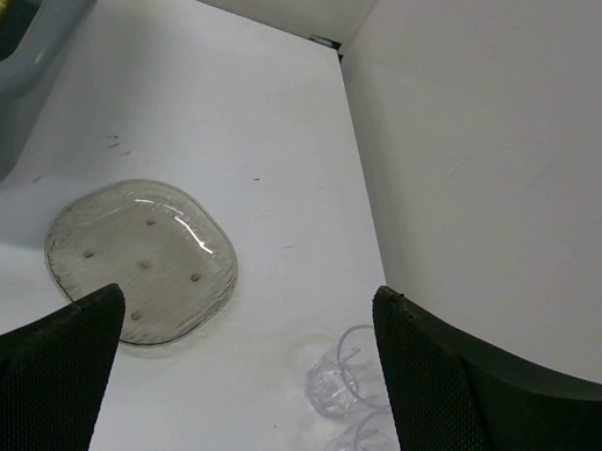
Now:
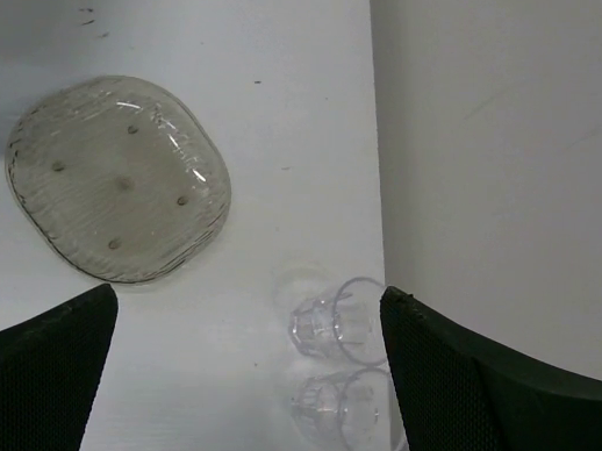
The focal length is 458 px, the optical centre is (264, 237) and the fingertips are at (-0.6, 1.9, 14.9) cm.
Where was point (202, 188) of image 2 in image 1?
[212, 266]
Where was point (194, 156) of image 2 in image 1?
[204, 240]
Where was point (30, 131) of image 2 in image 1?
[65, 226]
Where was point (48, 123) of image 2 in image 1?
[79, 220]
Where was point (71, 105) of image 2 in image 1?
[98, 204]
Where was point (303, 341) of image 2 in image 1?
[321, 400]
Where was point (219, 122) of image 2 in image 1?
[225, 212]
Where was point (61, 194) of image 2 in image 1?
[90, 275]
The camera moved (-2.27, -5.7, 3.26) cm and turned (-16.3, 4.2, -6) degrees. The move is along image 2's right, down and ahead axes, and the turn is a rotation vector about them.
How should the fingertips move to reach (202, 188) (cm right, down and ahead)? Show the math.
Same point in image 1: (212, 266)
Lens distortion: small
Corrected for the turn = (212, 266) rotated by (16.3, -4.2, 6) degrees = (180, 126)
Shift in y = 126 - 188 = -62 px
Pixels from centre = 126 - 237 = -111 px
Depth = (focal length * move down - pixels from centre * move ahead) / shift = (458 * (-5.7) - (-111) * 3.26) / (-62) = (-2610.6 - (-361.86)) / (-62) = -2248.74 / (-62) = 36.3 cm
Right of the camera = (x - centre x) * depth / focal length = (202 - 264) * 36.3 / 458 = -4.9 cm
Down from the camera = (y - centre y) * depth / focal length = (188 - 237) * 36.3 / 458 = -3.9 cm
From the fingertips = (right, down, depth) - fingertips = (-4.9, -3.9, 36.3) - (-0.6, 1.9, 14.9) = (-4.3, -5.8, 21.4) cm
Is that point where the fingertips would close? no
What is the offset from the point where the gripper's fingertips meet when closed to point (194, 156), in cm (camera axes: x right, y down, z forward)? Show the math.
Same point in image 1: (204, 240)
Lens distortion: small
Corrected for the turn = (204, 240) rotated by (16.3, -4.2, 6) degrees = (173, 97)
Shift in y = 97 - 156 = -59 px
Pixels from centre = 97 - 237 = -140 px
Depth = (focal length * move down - pixels from centre * move ahead) / shift = (458 * (-5.7) - (-140) * 3.26) / (-59) = (-2610.6 - (-456.4)) / (-59) = -2154.2 / (-59) = 36.5 cm
Right of the camera = (x - centre x) * depth / focal length = (194 - 264) * 36.5 / 458 = -5.6 cm
Down from the camera = (y - centre y) * depth / focal length = (156 - 237) * 36.5 / 458 = -6.5 cm
From the fingertips = (right, down, depth) - fingertips = (-5.6, -6.5, 36.5) - (-0.6, 1.9, 14.9) = (-5.0, -8.4, 21.6) cm
Is that point where the fingertips would close? no
